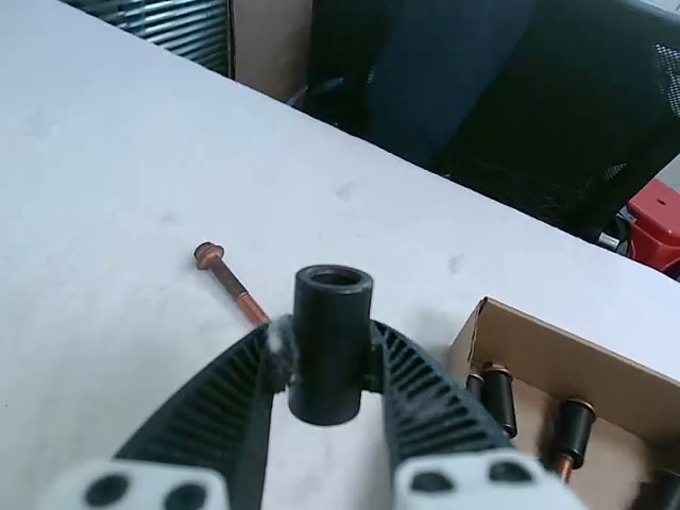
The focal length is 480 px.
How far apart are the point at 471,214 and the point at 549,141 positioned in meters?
0.277

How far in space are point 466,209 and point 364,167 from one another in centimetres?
11.0

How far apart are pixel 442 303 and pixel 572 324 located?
0.109 meters

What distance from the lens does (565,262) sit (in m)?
0.449

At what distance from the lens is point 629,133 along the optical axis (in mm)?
630

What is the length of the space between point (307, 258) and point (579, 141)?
1.588ft

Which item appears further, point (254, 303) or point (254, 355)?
point (254, 303)

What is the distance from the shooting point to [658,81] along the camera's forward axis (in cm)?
54.9

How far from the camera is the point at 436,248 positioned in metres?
0.416

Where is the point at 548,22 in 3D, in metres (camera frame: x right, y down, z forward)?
(0.213, -0.248, 0.513)

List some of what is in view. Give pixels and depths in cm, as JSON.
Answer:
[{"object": "upright black sleeve", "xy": [332, 319], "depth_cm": 11.6}]

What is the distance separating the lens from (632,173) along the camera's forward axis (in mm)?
681

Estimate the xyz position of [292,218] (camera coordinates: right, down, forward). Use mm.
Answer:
(-46, -30, 387)

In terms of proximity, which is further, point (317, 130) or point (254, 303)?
point (317, 130)

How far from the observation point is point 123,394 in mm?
245

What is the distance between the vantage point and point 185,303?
296 mm

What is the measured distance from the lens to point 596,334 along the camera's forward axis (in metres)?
0.382

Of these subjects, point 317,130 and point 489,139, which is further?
point 489,139
